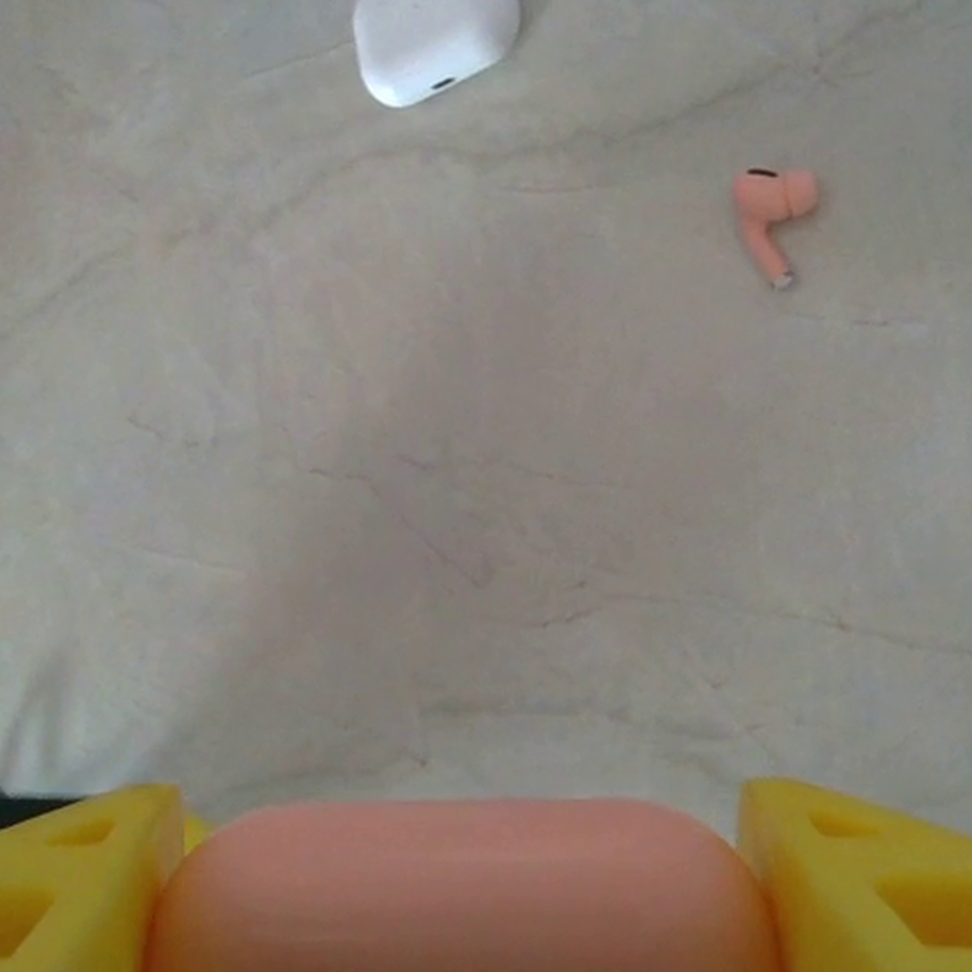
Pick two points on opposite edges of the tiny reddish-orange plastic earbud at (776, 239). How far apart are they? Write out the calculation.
Actual span ≈ 3.0 cm
Edges: (776, 171), (776, 287)
Apparent span = 287 − 171 = 116 px
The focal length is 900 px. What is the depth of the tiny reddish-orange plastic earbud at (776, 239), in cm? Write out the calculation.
Depth = focal length × actual span ÷ apparent span = 900 × 3.0 ÷ 116 = 23.3 cm
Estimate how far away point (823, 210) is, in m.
0.240
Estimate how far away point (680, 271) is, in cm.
26.1
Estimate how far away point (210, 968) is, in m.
0.078
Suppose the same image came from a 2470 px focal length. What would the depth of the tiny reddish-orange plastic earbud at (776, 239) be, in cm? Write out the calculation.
Depth = focal length × actual span ÷ apparent span = 2470 × 3.0 ÷ 116 = 63.9 cm
